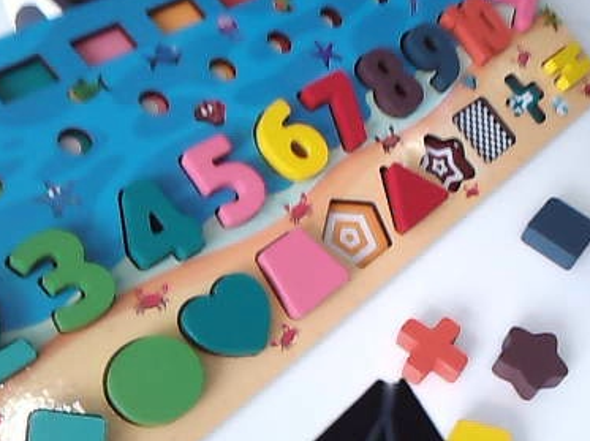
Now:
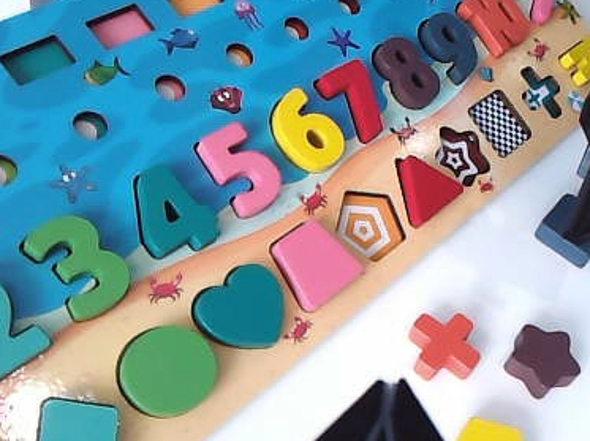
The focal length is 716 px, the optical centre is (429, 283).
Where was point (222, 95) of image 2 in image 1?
[205, 108]
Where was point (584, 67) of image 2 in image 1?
[567, 72]
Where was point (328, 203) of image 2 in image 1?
[313, 211]
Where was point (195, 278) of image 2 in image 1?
[181, 289]
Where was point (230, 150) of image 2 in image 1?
[214, 162]
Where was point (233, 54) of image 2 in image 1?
[216, 68]
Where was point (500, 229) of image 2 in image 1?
[487, 234]
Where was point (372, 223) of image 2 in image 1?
[358, 230]
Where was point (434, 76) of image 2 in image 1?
[417, 85]
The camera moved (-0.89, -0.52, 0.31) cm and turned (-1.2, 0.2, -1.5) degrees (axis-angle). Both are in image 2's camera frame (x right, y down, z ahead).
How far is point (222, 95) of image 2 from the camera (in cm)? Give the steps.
Same point in image 1: (205, 108)
Lens distortion: small
Without the rotation = (205, 108) rotated by (1.2, -0.2, 1.5) degrees = (206, 86)
Shift in x = 206 - 222 = -16 px
Pixels from centre = 206 - 429 = -223 px
Depth = (focal length * move right - pixels from centre * move ahead) / shift = (716 * (-0.89) - (-223) * 0.31) / (-16) = (-637.24 - (-69.13)) / (-16) = -568.11 / (-16) = 35.5 cm
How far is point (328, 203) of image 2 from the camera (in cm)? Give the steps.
Same point in image 1: (313, 211)
Lens distortion: small
Without the rotation = (313, 211) rotated by (1.2, -0.2, 1.5) degrees = (312, 193)
Shift in x = 312 - 328 = -16 px
Pixels from centre = 312 - 429 = -117 px
Depth = (focal length * move right - pixels from centre * move ahead) / shift = (716 * (-0.89) - (-117) * 0.31) / (-16) = (-637.24 - (-36.27)) / (-16) = -600.97 / (-16) = 37.6 cm
